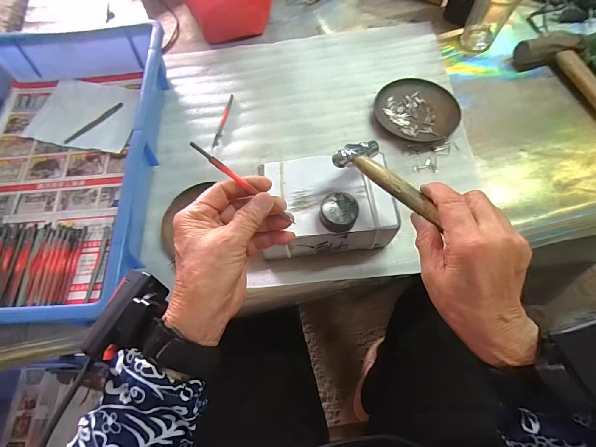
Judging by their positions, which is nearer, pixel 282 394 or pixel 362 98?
pixel 282 394

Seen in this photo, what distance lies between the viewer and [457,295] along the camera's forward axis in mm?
259

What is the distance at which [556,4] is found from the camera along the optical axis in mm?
609

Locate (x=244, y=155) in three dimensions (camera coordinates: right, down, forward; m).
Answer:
(-0.077, -0.094, 0.459)

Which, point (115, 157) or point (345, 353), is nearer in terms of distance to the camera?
point (115, 157)

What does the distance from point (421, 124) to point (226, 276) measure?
0.376 meters

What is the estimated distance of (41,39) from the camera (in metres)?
0.461

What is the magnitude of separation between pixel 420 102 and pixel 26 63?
24.00 inches

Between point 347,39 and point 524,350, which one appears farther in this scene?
point 347,39

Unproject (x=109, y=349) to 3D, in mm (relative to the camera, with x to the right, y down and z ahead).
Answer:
(-137, 91, 230)

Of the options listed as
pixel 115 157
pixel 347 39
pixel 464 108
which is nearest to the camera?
pixel 115 157

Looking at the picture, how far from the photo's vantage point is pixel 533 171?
0.461 meters

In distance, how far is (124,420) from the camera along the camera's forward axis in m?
0.210

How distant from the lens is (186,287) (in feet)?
0.749

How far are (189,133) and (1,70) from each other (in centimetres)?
32.3

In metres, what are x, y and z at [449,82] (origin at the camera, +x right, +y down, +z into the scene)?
(0.226, -0.214, 0.528)

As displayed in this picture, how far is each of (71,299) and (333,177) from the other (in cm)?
33.1

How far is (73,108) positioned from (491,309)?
0.587 metres

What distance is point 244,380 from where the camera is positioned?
1.289 feet

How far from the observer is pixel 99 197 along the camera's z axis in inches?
16.61

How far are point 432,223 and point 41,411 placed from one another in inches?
27.91

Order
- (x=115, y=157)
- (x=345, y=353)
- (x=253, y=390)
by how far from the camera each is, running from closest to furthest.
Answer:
(x=253, y=390) < (x=115, y=157) < (x=345, y=353)

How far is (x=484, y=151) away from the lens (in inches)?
18.80
